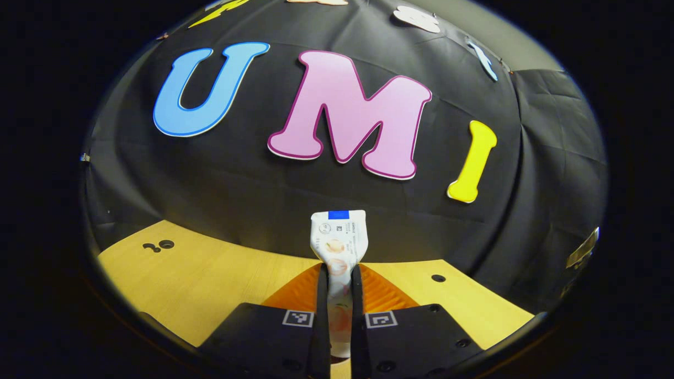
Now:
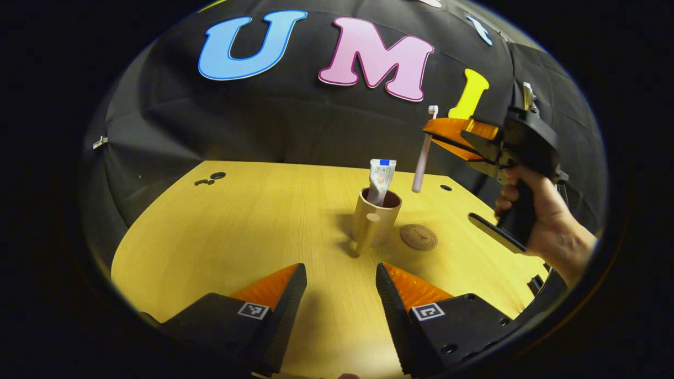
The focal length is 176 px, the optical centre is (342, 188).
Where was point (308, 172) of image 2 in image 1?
[260, 264]
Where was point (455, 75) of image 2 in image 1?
[458, 133]
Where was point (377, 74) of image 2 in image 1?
[350, 140]
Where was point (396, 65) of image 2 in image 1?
[379, 124]
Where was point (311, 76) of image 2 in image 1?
[259, 143]
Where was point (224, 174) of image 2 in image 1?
[172, 244]
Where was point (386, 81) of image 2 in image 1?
[364, 151]
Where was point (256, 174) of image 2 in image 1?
[202, 255]
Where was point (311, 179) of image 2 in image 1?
[259, 275]
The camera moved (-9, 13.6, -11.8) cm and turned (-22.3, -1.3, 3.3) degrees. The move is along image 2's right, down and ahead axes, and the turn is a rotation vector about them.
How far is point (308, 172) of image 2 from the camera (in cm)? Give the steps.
Match in image 1: (260, 264)
Lens distortion: too large to triangulate
Depth by eye: about 58.8 cm
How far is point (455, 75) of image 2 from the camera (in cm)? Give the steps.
Match in image 1: (458, 133)
Lens distortion: too large to triangulate
Depth by eye: about 41.8 cm
